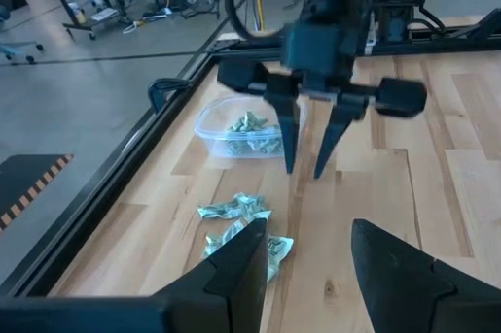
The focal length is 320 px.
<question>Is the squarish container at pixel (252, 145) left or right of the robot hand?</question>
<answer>left</answer>
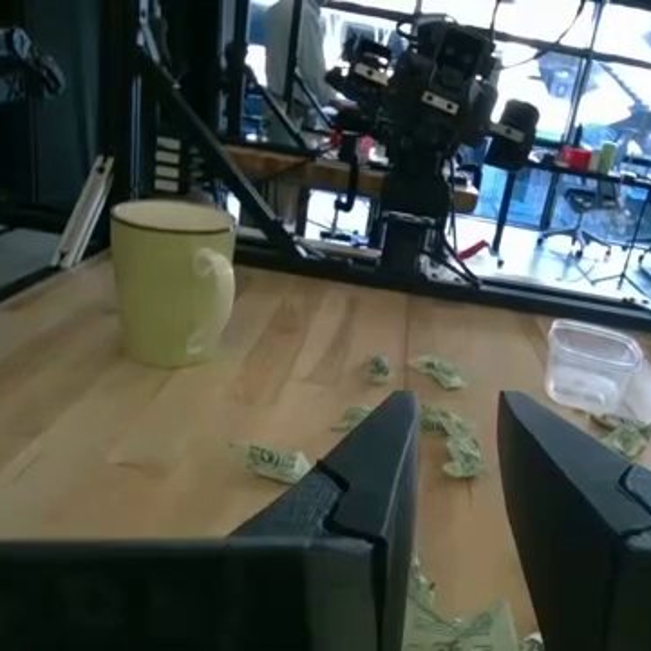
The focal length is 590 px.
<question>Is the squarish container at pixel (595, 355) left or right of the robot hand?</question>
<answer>right</answer>
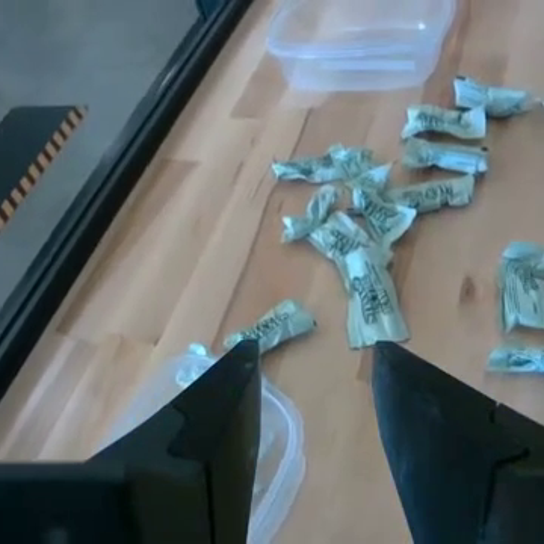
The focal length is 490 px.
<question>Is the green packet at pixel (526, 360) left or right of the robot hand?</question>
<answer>right</answer>
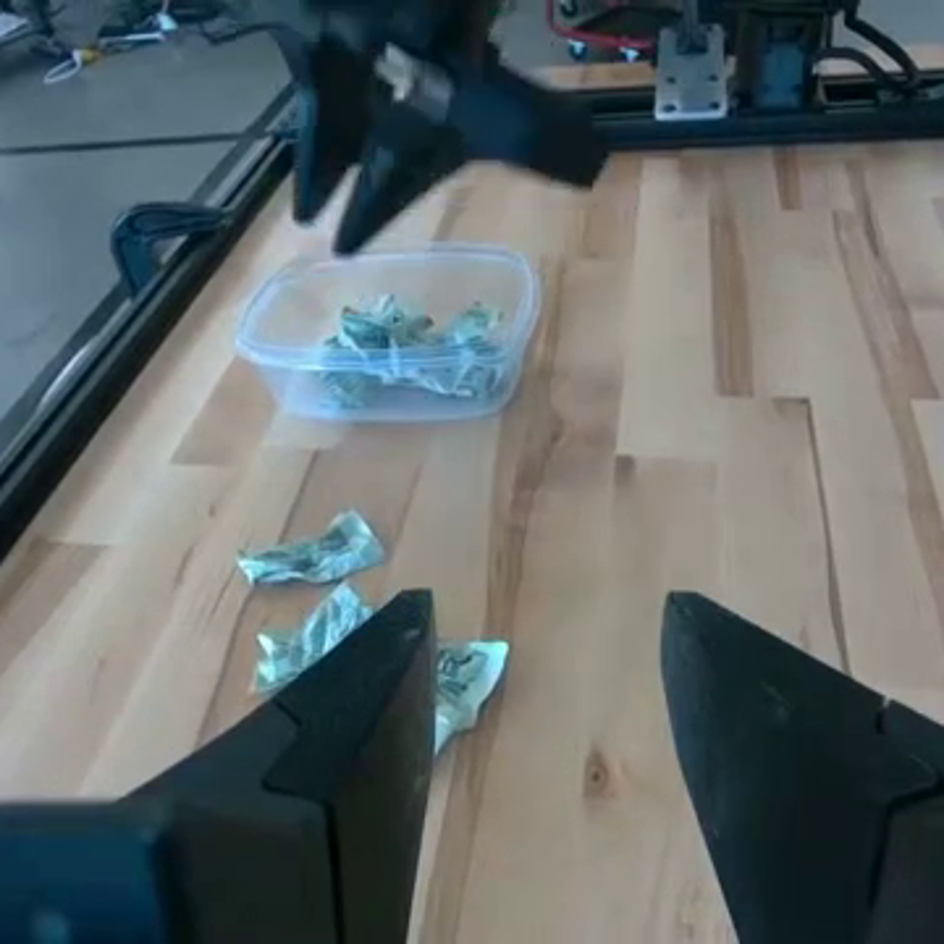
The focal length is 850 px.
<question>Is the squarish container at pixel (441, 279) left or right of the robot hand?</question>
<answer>left</answer>
